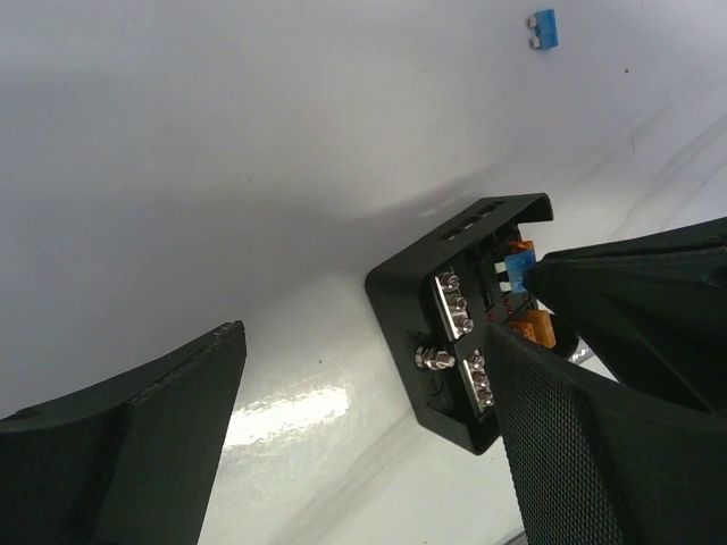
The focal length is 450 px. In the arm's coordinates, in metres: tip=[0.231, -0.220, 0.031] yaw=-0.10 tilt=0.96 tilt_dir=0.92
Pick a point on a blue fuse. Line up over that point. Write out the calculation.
Blue fuse: at (520, 261)
Spot straight below the gripper: (308, 316)
Gap right in the image ≈ 0.082 m
Gap up in the image ≈ 0.019 m
Image right, in the arm's axes = (cos(yaw), sin(yaw)) = (cos(-0.10), sin(-0.10)) = (0.995, -0.100)
Image up, in the arm's axes = (-sin(yaw), cos(yaw)) = (0.100, 0.995)
Move = gap right · image right + gap up · image up = 0.082 · (0.995, -0.100) + 0.019 · (0.100, 0.995) = (0.083, 0.011) m
Target = tip + move = (0.231, -0.220) + (0.083, 0.011) = (0.314, -0.209) m
Distance to move = √(0.083² + 0.011²) = 0.084 m
Lined up to begin with (within 0.02 m)? 0.084 ≥ 0.02, so no
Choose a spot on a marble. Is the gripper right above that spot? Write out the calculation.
Marble: at (216, 161)
Spot straight below the gripper: (308, 316)
Gap right in the image ≈ -0.034 m
Gap up in the image ≈ 0.055 m
Image right, in the arm's axes = (cos(yaw), sin(yaw)) = (cos(-0.10), sin(-0.10)) = (0.995, -0.100)
Image up, in the arm's axes = (-sin(yaw), cos(yaw)) = (0.100, 0.995)
Move = gap right · image right + gap up · image up = -0.034 · (0.995, -0.100) + 0.055 · (0.100, 0.995) = (-0.028, 0.058) m
Target = tip + move = (0.231, -0.220) + (-0.028, 0.058) = (0.203, -0.162) m
Distance to move = √((-0.028)² + 0.058²) = 0.064 m
Lined up (within 0.02 m)? 0.064 ≥ 0.02, so no
